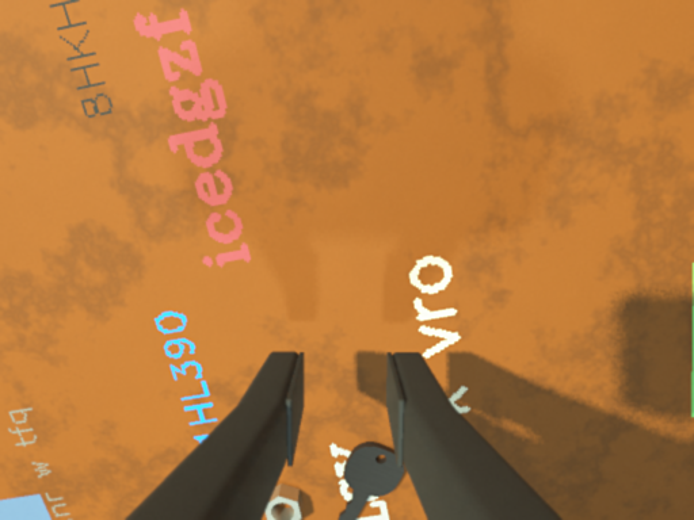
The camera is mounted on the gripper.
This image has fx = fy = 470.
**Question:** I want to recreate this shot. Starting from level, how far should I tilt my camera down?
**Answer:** 74 deg

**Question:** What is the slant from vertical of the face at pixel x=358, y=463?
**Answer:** 89 deg

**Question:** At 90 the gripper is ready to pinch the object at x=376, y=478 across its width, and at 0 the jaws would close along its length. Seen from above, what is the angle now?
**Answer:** 65 deg

